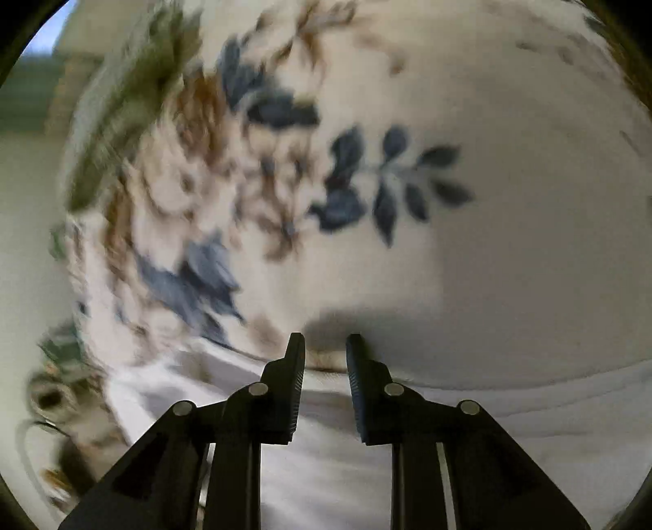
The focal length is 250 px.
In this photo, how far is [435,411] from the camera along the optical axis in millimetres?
62

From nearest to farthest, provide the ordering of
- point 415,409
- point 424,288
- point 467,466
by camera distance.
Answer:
point 467,466 < point 415,409 < point 424,288

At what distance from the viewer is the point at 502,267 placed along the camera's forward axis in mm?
78

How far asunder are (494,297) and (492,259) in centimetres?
1.5

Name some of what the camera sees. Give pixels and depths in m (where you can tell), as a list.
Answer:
- pants (326,469)
- pale floor (29,245)
- bedspread (489,245): 0.080 m

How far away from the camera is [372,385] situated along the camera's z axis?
78 mm

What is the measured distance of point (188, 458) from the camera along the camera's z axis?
0.160 feet

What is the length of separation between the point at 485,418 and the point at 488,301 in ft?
0.149

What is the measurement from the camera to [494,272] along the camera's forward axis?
0.262ft

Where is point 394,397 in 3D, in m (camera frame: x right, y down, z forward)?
(0.023, 0.038, 0.070)

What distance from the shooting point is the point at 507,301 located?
0.256 feet

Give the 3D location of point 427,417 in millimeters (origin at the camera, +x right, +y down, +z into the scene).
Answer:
(31, 41, 60)

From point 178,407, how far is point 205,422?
0.038ft

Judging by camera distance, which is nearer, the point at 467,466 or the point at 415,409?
the point at 467,466

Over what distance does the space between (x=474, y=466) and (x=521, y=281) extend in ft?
0.229

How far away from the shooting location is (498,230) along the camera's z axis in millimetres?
77

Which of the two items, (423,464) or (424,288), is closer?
(423,464)

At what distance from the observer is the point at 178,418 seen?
5.9 centimetres
